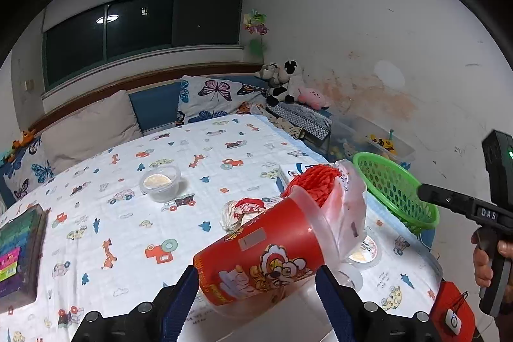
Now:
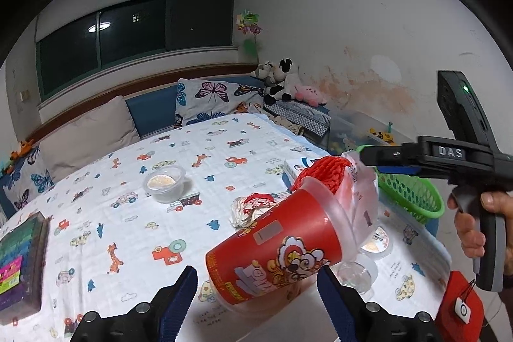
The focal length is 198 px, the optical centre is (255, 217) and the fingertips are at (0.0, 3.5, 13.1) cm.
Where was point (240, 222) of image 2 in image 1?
[230, 225]
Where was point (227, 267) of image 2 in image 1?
[212, 270]
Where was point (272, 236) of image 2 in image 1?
[256, 243]
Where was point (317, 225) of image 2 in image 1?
[300, 235]
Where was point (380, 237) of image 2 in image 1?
[369, 247]
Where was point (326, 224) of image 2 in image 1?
[309, 234]
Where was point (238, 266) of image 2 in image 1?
[223, 269]
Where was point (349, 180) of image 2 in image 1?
[340, 189]
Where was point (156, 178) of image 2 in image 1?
[153, 176]
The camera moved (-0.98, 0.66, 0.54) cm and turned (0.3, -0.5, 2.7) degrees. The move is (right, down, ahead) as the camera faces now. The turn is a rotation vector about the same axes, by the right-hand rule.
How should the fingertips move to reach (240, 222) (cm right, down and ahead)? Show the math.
Same point in image 1: (230, 225)
Lens distortion: small
With the camera's turn undone = (230, 225) rotated by (-0.3, 0.5, -2.7) degrees = (232, 227)
Parallax in x = 232 - 240 = -8 px, too small to triangulate
Depth ≈ 22.0 cm
Right of the camera = (x - centre x) * depth / focal length = (240 - 255) * 22.0 / 198 = -1.7 cm
Down from the camera = (y - centre y) * depth / focal length = (222 - 217) * 22.0 / 198 = 0.6 cm
Offset = (right, down, depth) - fingertips = (-1.7, 0.6, 22.0) - (0.0, 3.5, 13.1) = (-1.7, -2.9, 8.9) cm
Between the fingers? no
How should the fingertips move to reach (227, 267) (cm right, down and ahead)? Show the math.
Same point in image 1: (212, 270)
Lens distortion: small
With the camera's turn undone = (212, 270) rotated by (-0.3, 0.5, -2.7) degrees = (216, 273)
Parallax in x = 216 - 227 = -11 px
Pixels from centre = 216 - 255 = -39 px
Depth = (focal length * move right - pixels from centre * move ahead) / parallax = (198 * (-0.98) - (-39) * 0.54) / (-11) = (-194.04 - (-21.06)) / (-11) = -172.98 / (-11) = 15.7 cm
Right of the camera ≈ -2.3 cm
Down from the camera ≈ 4.1 cm
Offset = (right, down, depth) - fingertips = (-2.3, 4.1, 15.7) - (0.0, 3.5, 13.1) = (-2.3, 0.6, 2.6) cm
Between the fingers? no
